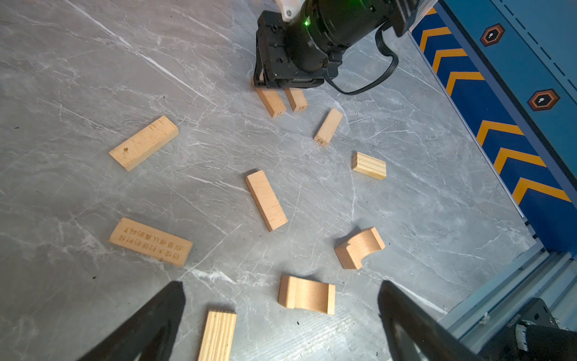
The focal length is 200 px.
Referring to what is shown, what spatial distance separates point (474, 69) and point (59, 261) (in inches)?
36.01

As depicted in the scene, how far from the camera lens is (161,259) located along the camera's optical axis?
209 mm

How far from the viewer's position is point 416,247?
1.101ft

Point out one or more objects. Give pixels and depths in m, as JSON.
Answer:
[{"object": "engraved bar", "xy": [150, 242], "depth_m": 0.211}, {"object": "arch", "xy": [306, 295], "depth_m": 0.244}, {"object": "grooved slab", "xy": [217, 335], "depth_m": 0.201}]

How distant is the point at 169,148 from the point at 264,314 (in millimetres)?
226

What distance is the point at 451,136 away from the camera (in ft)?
1.597

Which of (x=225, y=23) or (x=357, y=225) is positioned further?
(x=225, y=23)

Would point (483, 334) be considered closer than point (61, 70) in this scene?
No

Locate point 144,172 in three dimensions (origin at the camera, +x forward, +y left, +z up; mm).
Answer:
(246, 167, 5)

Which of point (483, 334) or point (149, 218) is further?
point (483, 334)

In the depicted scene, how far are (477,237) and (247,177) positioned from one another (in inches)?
17.90

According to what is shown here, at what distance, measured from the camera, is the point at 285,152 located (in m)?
0.322

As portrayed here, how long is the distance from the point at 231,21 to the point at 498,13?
2.175 ft

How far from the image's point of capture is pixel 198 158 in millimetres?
273

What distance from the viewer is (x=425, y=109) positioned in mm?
493

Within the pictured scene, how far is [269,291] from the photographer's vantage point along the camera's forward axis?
0.800 ft

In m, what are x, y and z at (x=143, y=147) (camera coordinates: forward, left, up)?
(0.242, 0.165, 0.032)

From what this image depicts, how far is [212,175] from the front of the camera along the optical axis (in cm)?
27.2
